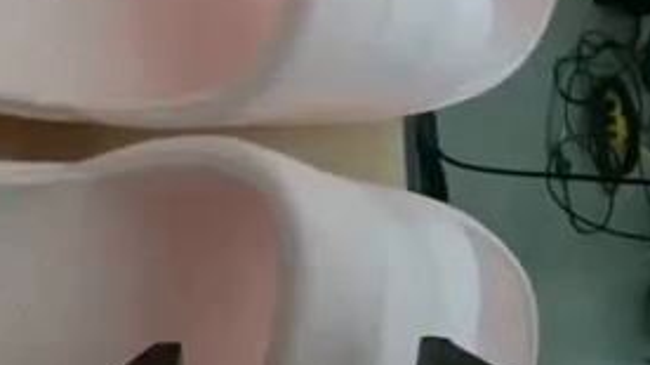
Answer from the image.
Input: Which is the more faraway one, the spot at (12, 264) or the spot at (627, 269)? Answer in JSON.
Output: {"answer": "spot at (627, 269)"}
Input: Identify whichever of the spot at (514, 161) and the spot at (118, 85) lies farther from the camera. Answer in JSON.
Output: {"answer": "spot at (514, 161)"}
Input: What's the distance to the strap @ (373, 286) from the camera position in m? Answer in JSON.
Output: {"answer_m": 0.117}
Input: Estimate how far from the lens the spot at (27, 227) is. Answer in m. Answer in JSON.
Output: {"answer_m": 0.108}
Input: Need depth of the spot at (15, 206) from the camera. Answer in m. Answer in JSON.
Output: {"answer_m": 0.107}
